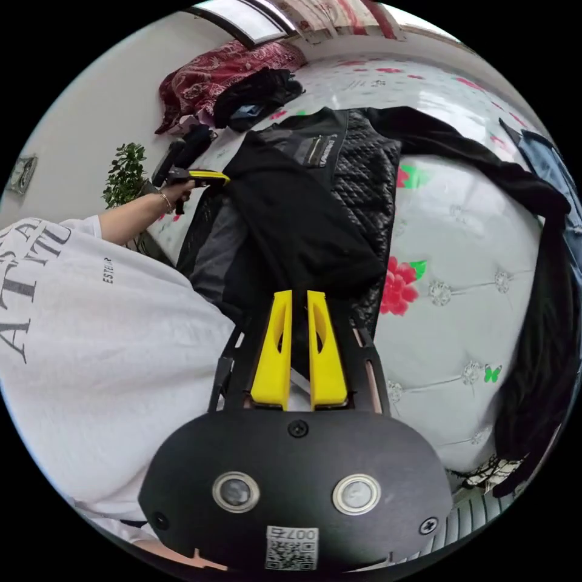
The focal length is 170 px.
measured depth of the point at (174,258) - 59.2cm
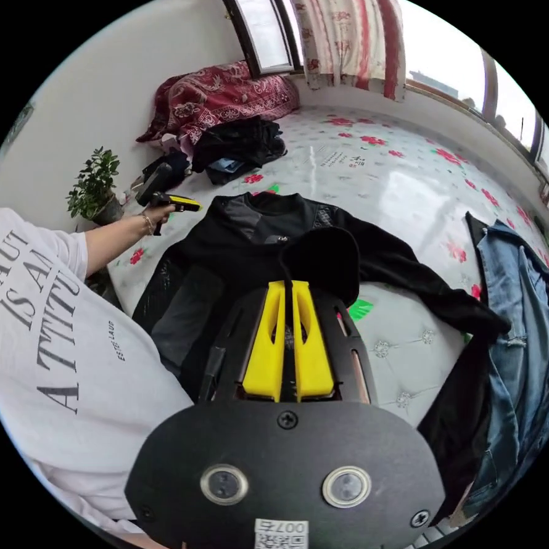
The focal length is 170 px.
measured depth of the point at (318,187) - 65.0cm
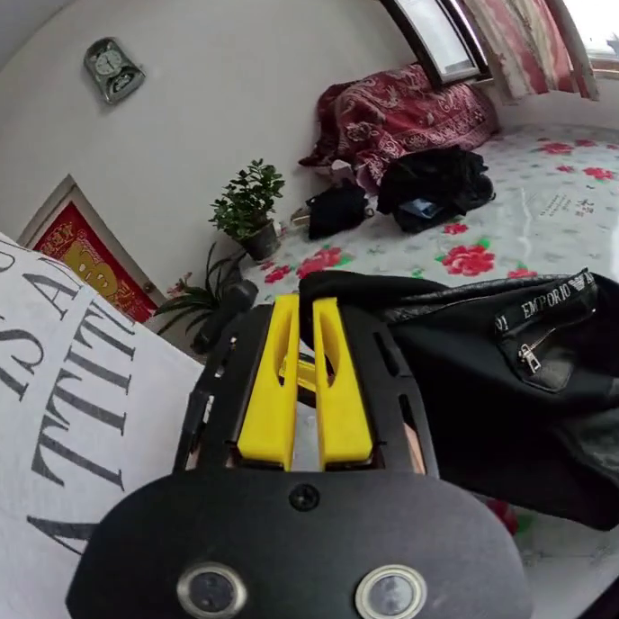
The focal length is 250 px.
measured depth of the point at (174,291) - 169.2cm
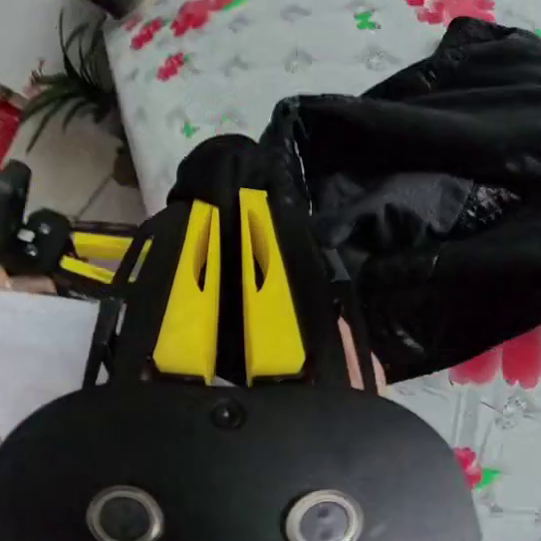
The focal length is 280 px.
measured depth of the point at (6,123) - 112.1cm
